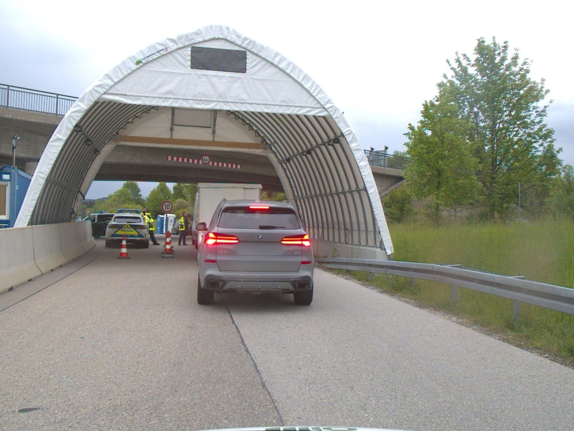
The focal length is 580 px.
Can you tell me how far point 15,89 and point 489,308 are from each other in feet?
91.0

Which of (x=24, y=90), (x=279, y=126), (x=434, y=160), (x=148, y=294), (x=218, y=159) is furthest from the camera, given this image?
(x=218, y=159)

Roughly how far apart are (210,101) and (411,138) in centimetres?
1469

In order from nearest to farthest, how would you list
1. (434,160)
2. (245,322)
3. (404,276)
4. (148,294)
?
1. (245,322)
2. (148,294)
3. (404,276)
4. (434,160)

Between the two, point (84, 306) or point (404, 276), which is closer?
point (84, 306)

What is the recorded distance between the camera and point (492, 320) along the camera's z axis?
871 cm

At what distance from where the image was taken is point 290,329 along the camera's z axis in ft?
27.2

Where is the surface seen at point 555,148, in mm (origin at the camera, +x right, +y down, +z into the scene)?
(14672, -3468, 31768)

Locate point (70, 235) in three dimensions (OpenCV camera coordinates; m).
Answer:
(-7.12, 0.61, 18.93)

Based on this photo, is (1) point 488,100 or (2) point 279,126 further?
(1) point 488,100

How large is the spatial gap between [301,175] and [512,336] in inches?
702

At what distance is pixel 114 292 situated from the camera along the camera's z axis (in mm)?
11336

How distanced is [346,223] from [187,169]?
1017 inches

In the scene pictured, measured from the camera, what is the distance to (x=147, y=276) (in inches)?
558

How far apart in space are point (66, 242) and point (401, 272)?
10833 mm

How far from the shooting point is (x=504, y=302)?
9579mm

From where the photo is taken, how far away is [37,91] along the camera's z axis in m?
30.9

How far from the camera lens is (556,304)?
290 inches

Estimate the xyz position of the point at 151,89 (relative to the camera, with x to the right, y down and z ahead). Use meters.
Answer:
(-3.79, -3.35, 16.14)

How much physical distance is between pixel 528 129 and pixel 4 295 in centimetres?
2973

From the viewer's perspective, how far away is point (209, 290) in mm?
9587

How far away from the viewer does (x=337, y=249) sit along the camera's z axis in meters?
21.5
